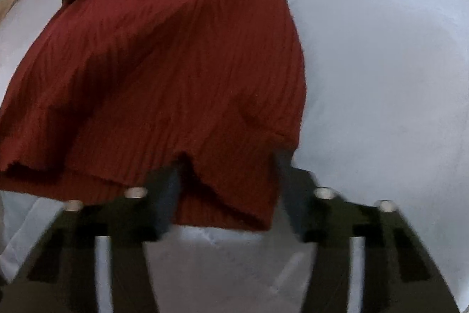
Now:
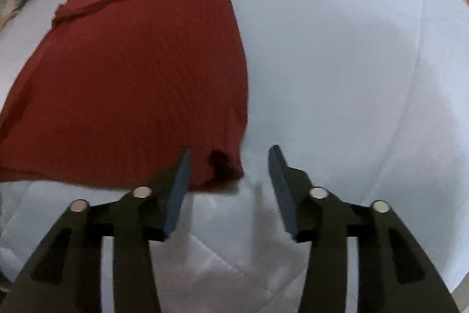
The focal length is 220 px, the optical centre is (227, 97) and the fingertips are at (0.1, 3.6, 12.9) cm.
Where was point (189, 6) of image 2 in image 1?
out of view
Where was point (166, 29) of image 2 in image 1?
[197, 9]
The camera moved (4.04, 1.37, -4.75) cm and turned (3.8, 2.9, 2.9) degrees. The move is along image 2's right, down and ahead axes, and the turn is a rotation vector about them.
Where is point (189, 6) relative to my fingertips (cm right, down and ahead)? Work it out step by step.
In image 1: out of view, so can't triangulate
Estimated depth ~ 30.6 cm
Right of the camera ~ -5.6 cm
Down from the camera ~ -13.6 cm
From the fingertips = (right, down, depth) - fingertips = (-5.6, -13.6, 30.6) - (0.1, 3.6, 12.9) = (-5.7, -17.2, 17.7) cm
Between the fingers? no
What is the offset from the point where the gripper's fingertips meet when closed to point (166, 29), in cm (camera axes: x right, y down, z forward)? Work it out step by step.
In image 1: (197, 9)
Lens distortion: too large to triangulate
Estimated depth ~ 27.2 cm
Right of the camera ~ -8.0 cm
Down from the camera ~ -8.9 cm
From the fingertips = (right, down, depth) - fingertips = (-8.0, -8.9, 27.2) - (0.1, 3.6, 12.9) = (-8.1, -12.5, 14.3) cm
Between the fingers? no
